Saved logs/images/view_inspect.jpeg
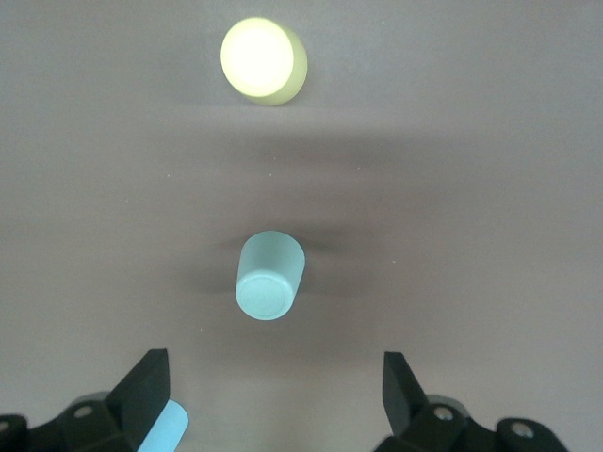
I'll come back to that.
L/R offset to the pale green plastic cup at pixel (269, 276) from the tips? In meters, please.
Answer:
0.020 left
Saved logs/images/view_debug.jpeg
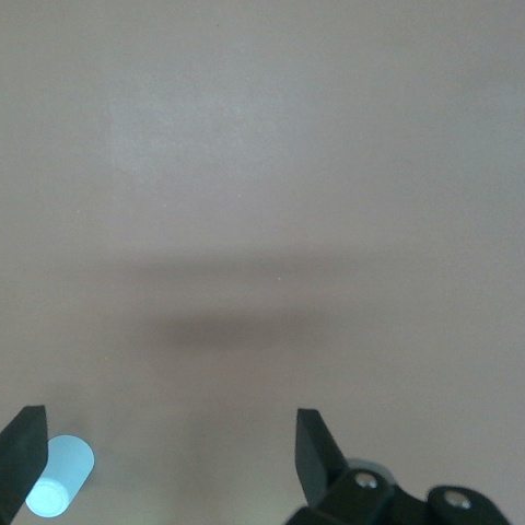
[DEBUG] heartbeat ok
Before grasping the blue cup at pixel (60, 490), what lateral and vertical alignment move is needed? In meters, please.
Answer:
0.157 left, then 0.247 down
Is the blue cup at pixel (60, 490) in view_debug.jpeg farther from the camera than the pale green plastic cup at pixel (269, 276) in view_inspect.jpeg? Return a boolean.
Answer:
true
